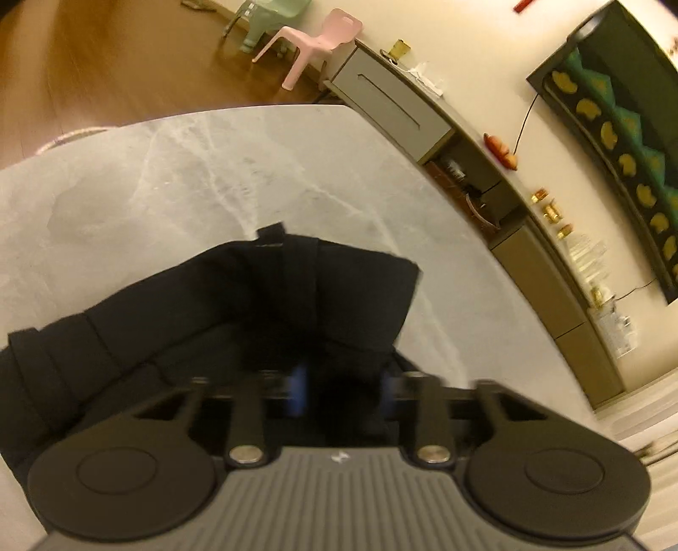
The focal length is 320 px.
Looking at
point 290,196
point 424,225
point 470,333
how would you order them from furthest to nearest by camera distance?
point 424,225 → point 470,333 → point 290,196

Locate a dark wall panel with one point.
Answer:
(614,127)

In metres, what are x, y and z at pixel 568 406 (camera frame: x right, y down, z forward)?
(0.356, 0.178, 0.380)

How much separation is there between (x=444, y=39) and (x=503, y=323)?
64.15 inches

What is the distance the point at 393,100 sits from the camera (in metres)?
1.229

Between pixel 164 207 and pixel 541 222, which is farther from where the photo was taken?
pixel 541 222

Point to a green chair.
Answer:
[271,12]

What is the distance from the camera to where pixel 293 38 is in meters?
1.294

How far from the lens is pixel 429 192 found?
43.1 cm

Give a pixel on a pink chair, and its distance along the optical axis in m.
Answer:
(322,43), 1.413 m

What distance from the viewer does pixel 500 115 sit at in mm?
1265

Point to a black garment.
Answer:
(212,305)

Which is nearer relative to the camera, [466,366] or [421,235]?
[466,366]

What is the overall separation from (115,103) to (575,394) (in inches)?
62.19

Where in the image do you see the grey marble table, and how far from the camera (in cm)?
[170,178], 19.0 cm

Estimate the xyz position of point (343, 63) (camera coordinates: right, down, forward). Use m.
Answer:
(0.021, -1.103, 1.257)

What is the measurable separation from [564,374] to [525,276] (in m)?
0.919

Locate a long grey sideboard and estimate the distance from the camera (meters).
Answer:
(394, 114), 1.260 meters

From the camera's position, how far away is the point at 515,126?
1.249m

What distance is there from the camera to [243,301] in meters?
0.165

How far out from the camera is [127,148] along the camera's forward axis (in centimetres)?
17.8

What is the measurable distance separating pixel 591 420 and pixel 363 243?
1.875 ft

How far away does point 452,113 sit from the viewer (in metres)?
1.245
